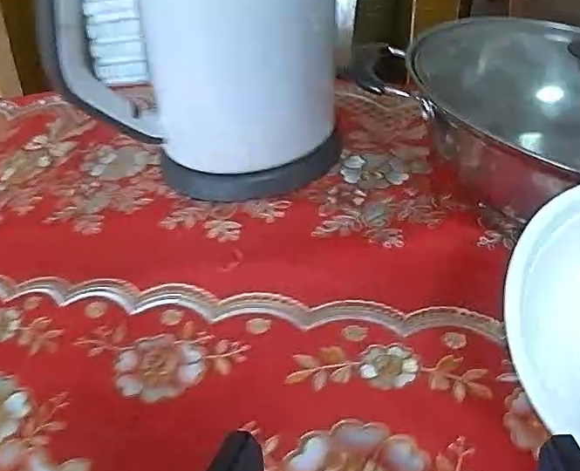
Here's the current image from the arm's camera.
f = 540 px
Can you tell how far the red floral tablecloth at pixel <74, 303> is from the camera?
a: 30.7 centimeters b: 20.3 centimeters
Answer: a
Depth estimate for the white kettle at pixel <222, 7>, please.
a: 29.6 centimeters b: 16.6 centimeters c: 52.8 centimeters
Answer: a
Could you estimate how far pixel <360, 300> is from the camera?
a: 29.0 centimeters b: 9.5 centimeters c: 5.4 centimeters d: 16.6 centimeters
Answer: a
